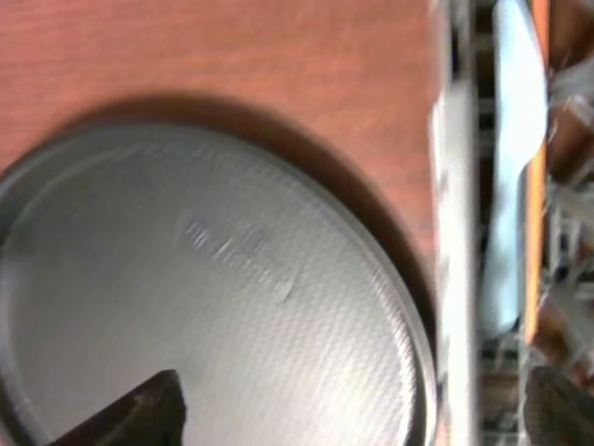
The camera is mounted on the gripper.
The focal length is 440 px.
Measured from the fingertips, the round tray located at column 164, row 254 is 247 mm away.
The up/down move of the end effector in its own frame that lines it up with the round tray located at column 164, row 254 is 61 mm down.
